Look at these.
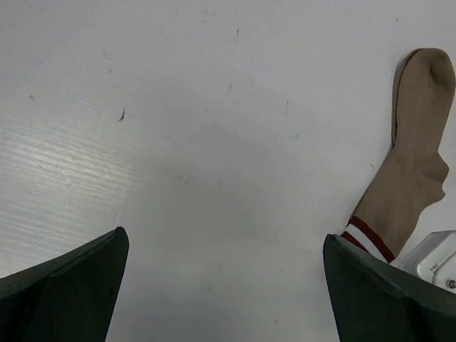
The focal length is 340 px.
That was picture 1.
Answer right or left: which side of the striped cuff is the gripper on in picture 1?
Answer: Left.
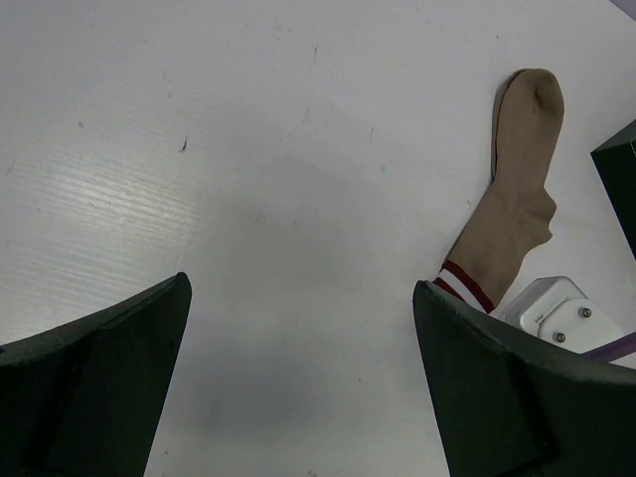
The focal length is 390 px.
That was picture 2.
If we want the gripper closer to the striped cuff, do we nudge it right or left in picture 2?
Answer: Right.
